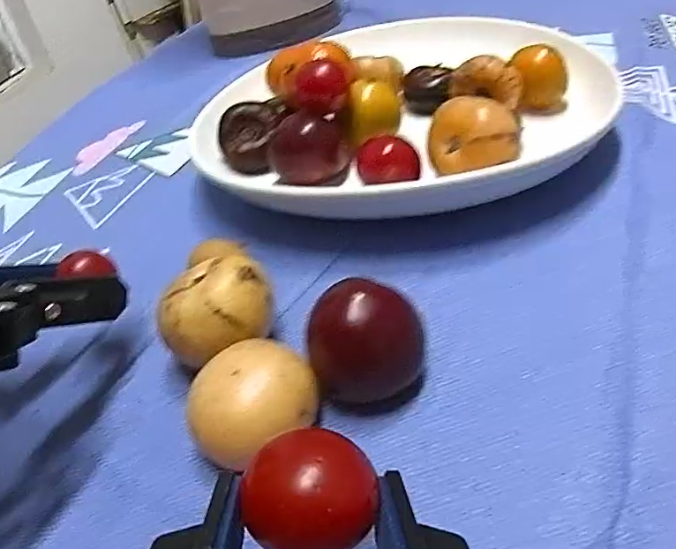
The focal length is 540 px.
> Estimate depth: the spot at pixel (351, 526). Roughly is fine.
102 millimeters
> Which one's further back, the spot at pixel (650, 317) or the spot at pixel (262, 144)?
the spot at pixel (262, 144)
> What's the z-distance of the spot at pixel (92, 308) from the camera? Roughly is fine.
192 millimeters
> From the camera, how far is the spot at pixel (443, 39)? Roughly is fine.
392 millimeters
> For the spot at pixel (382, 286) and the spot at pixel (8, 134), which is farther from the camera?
the spot at pixel (8, 134)
